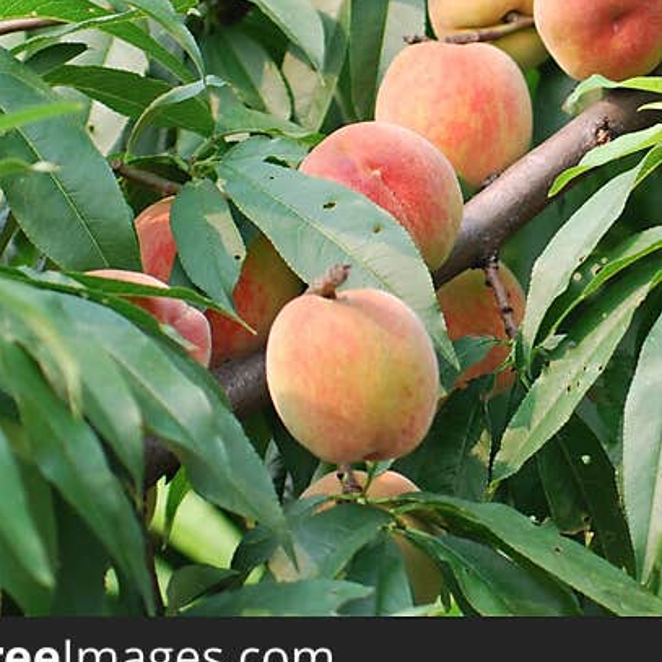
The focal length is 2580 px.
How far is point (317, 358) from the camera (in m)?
0.868
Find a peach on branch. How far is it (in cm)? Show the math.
Location: (352, 373)
Opposite edges: (306, 291), (397, 456)
Span in the image = √((397 - 306)² + (456 - 291)²) = 188 px
Actual span ≈ 6.4 cm
Distance from the camera = focal length × actual span / span in the image = 2580 × 6.4 / 188 = 87.8 cm
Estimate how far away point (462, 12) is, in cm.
109.3
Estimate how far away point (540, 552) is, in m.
0.858
